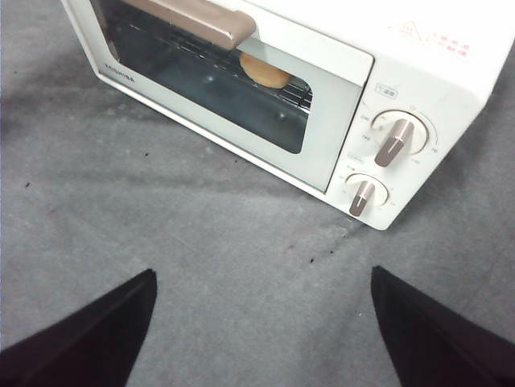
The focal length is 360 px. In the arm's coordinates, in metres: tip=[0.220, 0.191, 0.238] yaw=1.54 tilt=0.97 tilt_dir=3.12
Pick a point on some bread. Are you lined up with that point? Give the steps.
Bread: at (264, 72)
Where the gripper would land, going straight down: (267, 374)
Gap right in the picture: about -0.001 m
Gap up in the picture: about 0.210 m
Picture right, in the arm's axes = (cos(yaw), sin(yaw)) = (cos(1.54), sin(1.54)) = (0.031, 1.000)
Picture up, in the arm's axes = (-sin(yaw), cos(yaw)) = (-1.000, 0.031)
Move = gap right * picture right + gap up * picture up = -0.001 * (0.031, 1.000) + 0.210 * (-1.000, 0.031) = (-0.210, 0.006) m
Goal = tip + move = (0.220, 0.191) + (-0.210, 0.006) = (0.010, 0.197) m
Length of the move = sqrt((-0.210)^2 + 0.006^2) = 0.210 m
Lined up (within 0.02 m)? 0.210 >= 0.02, so no
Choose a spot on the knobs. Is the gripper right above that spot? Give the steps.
Knobs: at (393, 141)
Where the gripper would land, going straight down: (267, 374)
Gap right in the picture: about 0.079 m
Gap up in the picture: about 0.108 m
Picture right, in the arm's axes = (cos(yaw), sin(yaw)) = (cos(1.54), sin(1.54)) = (0.031, 1.000)
Picture up, in the arm's axes = (-sin(yaw), cos(yaw)) = (-1.000, 0.031)
Move = gap right * picture right + gap up * picture up = 0.079 * (0.031, 1.000) + 0.108 * (-1.000, 0.031) = (-0.106, 0.082) m
Goal = tip + move = (0.220, 0.191) + (-0.106, 0.082) = (0.114, 0.273) m
Length of the move = sqrt((-0.106)^2 + 0.082^2) = 0.134 m
Lined up (within 0.02 m)? 0.134 >= 0.02, so no
